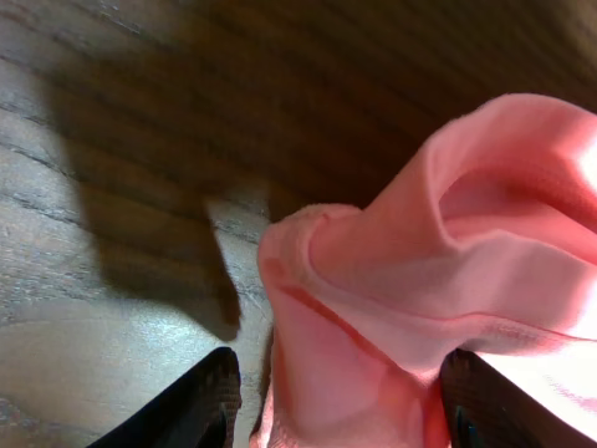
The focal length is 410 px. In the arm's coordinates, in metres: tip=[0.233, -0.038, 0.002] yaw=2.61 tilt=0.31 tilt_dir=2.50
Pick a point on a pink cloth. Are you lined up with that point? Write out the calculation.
Pink cloth: at (539, 250)
Spot straight below the gripper: (337, 367)
Offset right in the picture ≈ 0.051 m
Offset up in the picture ≈ 0.024 m
Picture right, in the arm's axes = (cos(yaw), sin(yaw)) = (cos(2.61), sin(2.61)) = (-0.862, 0.507)
Picture up, in the arm's axes = (-sin(yaw), cos(yaw)) = (-0.507, -0.862)
Move = offset right × picture right + offset up × picture up = 0.051 × (-0.862, 0.507) + 0.024 × (-0.507, -0.862) = (-0.056, 0.005) m
Goal = tip + move = (0.233, -0.038) + (-0.056, 0.005) = (0.177, -0.033) m
Length of the move = √((-0.056)² + 0.005²) = 0.056 m
Lined up (within 0.02 m)? 0.056 ≥ 0.02, so no
